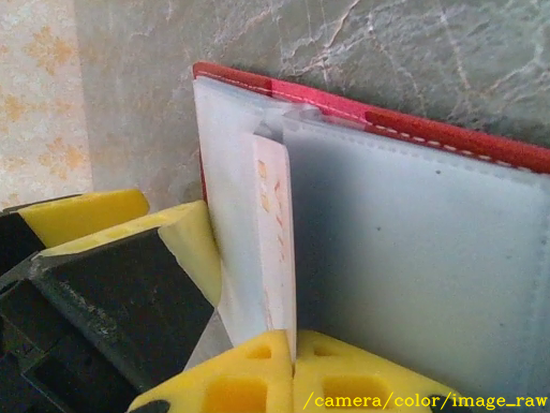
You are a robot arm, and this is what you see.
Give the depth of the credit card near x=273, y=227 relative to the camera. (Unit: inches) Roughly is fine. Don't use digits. Four inches.
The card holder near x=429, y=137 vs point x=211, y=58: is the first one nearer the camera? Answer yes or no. Yes.
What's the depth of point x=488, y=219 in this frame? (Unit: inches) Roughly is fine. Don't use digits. Two inches.
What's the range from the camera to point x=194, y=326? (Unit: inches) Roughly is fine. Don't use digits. Six inches.
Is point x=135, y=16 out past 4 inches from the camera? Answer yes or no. Yes.
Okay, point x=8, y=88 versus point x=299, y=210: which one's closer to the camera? Point x=299, y=210.
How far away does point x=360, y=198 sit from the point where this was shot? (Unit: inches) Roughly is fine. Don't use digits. Three inches.
